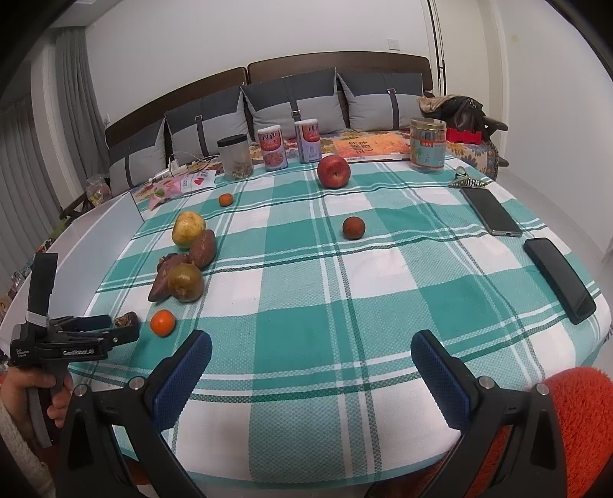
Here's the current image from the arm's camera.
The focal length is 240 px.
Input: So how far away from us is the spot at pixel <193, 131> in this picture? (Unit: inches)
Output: Approximately 46.0 inches.
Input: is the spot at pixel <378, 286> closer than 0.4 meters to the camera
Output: Yep.
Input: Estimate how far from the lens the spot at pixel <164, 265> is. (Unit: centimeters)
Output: Approximately 28.8 centimeters.
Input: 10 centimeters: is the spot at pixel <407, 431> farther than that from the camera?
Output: Yep.
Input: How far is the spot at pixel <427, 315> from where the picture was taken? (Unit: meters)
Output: Approximately 0.215 meters.
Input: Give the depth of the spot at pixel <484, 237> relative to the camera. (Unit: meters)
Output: Approximately 0.287 meters.
